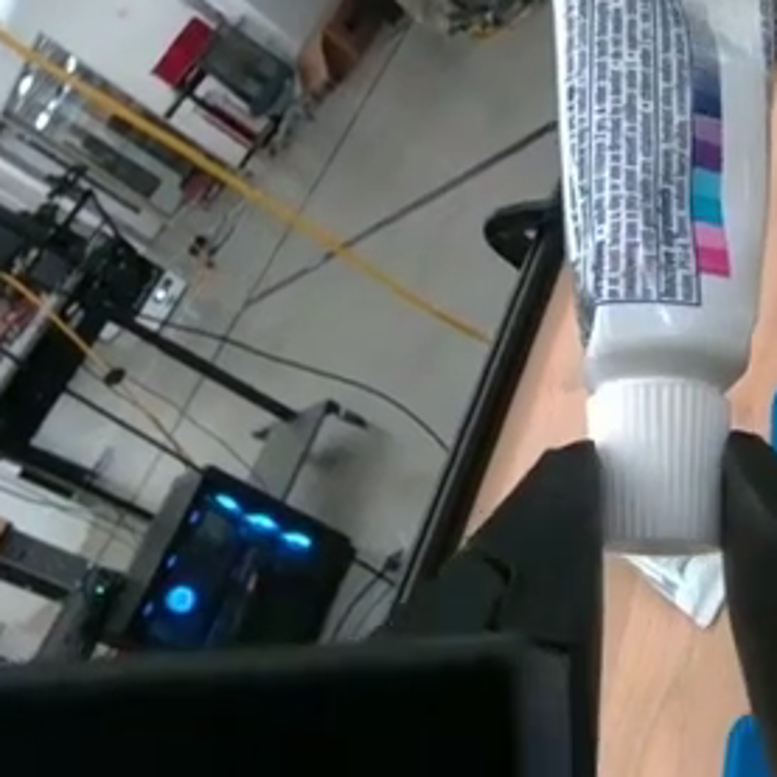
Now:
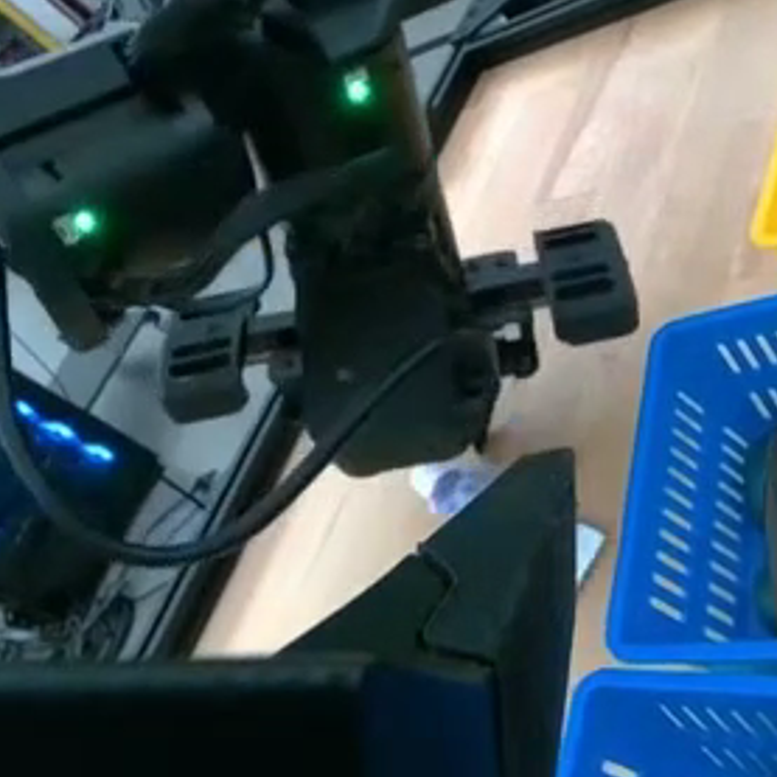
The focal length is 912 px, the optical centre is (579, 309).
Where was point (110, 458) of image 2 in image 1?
[307, 544]
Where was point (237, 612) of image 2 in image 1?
hidden
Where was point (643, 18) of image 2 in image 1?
hidden
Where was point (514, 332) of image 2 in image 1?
hidden
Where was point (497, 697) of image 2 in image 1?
on the gripper
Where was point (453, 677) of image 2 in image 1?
on the gripper
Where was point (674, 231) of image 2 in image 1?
out of view
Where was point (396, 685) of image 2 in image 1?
on the gripper
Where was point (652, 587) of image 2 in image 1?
out of view
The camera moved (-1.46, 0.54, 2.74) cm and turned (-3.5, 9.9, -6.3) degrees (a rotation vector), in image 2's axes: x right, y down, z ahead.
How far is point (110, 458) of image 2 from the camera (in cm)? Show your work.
In image 1: (307, 544)
Lens distortion: small
Corrected for the turn = (307, 544) rotated by (3.5, -9.9, 6.3) degrees = (106, 458)
Parallax in x = 106 - 110 = -4 px, too small to triangulate
Depth: about 233.6 cm
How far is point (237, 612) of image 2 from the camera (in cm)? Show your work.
In image 1: hidden, so can't triangulate
Depth: about 43.9 cm
